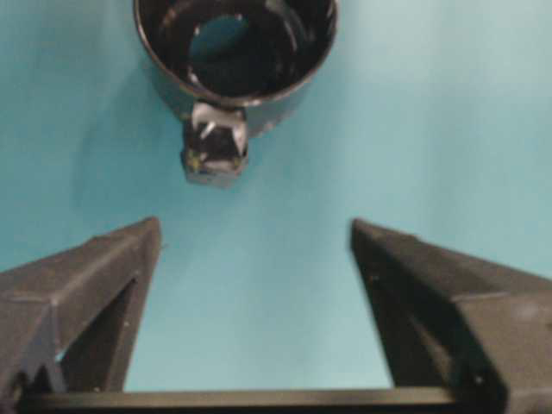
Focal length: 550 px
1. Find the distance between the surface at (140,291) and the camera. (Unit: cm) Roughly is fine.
about 15 cm
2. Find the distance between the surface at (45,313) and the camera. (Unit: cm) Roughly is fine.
about 9 cm
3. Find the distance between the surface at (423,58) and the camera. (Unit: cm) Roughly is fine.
about 27 cm
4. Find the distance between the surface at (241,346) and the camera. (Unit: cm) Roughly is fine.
about 24 cm
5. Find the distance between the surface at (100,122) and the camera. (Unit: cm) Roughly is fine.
about 24 cm
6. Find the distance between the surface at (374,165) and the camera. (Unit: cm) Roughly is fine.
about 26 cm
